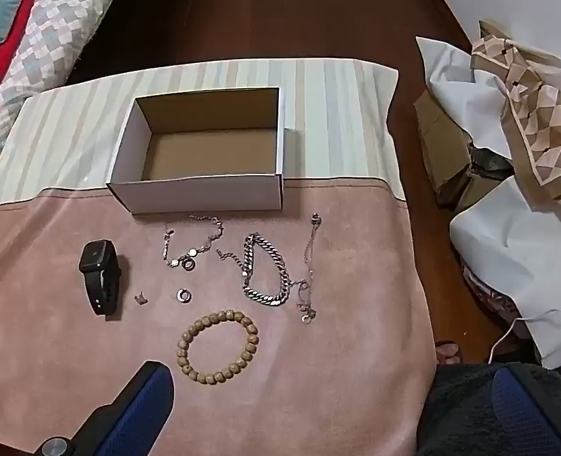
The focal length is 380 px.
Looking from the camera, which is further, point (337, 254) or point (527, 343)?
point (527, 343)

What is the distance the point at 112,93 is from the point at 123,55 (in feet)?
2.898

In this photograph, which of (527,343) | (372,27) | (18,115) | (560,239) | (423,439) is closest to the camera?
(423,439)

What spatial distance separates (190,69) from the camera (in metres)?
0.527

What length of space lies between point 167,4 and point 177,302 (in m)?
1.457

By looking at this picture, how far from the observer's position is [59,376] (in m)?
0.350

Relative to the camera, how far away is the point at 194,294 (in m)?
0.385

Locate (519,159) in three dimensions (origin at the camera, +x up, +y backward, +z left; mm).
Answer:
(156, -688, -499)

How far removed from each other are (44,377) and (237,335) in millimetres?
236

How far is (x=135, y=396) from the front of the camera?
0.089 meters

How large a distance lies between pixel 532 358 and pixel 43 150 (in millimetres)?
1040

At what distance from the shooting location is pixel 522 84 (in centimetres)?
74.4

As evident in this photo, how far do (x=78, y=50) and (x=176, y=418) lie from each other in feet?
2.325

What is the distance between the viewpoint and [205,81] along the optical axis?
0.515m

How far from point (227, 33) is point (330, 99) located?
0.953 metres

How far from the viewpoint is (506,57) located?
76.7 cm

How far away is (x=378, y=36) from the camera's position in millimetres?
1217

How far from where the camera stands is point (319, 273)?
0.389 metres

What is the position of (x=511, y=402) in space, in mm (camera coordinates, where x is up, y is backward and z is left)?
(-46, -81, -61)

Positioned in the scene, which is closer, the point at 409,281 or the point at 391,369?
the point at 391,369

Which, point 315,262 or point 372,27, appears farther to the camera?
point 372,27

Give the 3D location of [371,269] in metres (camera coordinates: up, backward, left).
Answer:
(-0.043, -0.388, -0.094)

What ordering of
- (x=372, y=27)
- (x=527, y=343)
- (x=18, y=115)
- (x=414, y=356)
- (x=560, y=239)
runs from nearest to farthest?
(x=414, y=356) < (x=18, y=115) < (x=560, y=239) < (x=527, y=343) < (x=372, y=27)
